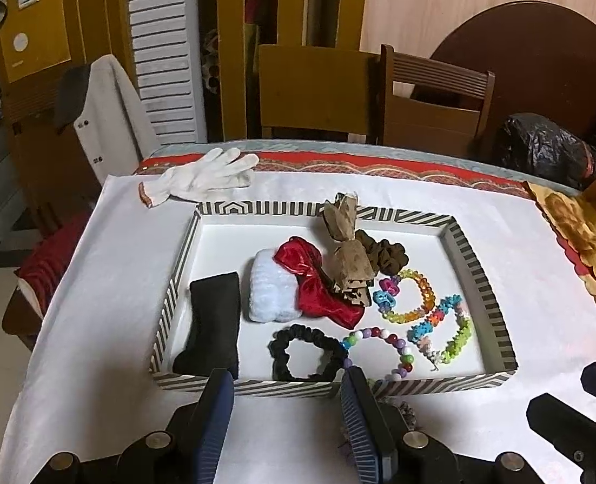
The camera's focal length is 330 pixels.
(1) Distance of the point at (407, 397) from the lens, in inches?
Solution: 10.2
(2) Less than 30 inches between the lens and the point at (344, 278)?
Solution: Yes.
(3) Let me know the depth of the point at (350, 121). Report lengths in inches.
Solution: 38.8
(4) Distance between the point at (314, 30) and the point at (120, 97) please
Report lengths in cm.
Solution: 63.5
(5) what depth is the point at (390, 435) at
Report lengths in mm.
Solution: 73
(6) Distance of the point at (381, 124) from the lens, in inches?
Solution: 36.2
